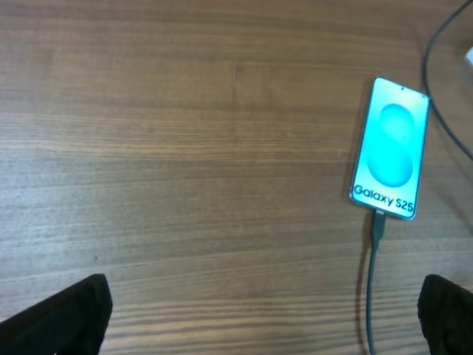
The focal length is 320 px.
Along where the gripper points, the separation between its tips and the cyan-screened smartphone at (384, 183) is 21 cm.
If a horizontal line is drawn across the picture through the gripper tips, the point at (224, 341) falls below it.
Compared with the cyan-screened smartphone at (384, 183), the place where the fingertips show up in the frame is lower.
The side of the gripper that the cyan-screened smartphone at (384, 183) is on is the right.
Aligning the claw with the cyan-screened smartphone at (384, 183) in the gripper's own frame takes 12 cm to the right and 7 cm down.
